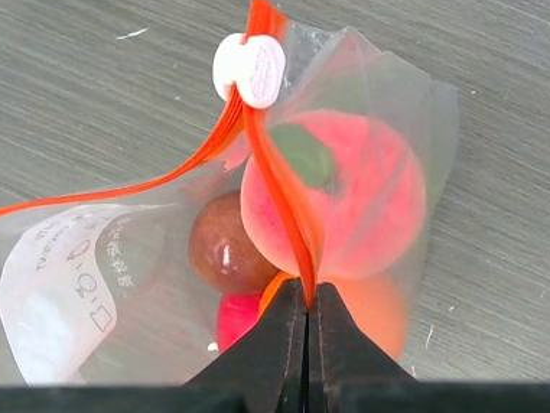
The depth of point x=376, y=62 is 40.3 cm.
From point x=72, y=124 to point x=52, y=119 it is 1.7 cm.
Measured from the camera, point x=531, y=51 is 38.8 cm away.
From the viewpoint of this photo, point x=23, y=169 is 44.7 cm away.
